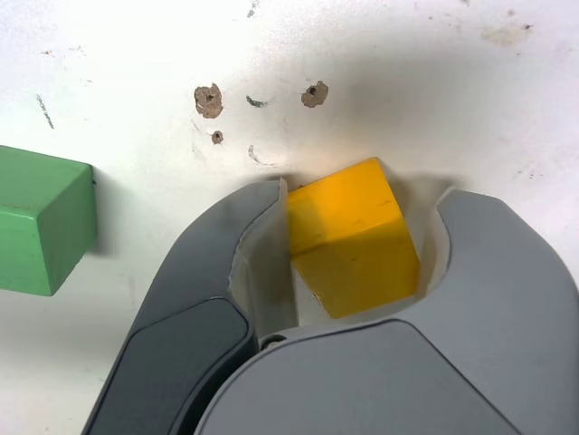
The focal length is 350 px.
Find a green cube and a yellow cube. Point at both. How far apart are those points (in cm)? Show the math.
Green cube: at (40, 221), depth ≈ 12.1 cm
Yellow cube: at (355, 236), depth ≈ 11.9 cm
Offset in the image plane ≈ 10.9 cm
Depth offset = 12.1 - 11.9 = 0.2 cm
Total distance = sqrt(offset in the image plane^2 + depth offset^2) = sqrt(10.9^2 + 0.2^2) = 10.9 cm
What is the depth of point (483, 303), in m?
0.065
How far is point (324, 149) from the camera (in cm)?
14.2
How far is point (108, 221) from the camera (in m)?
0.164
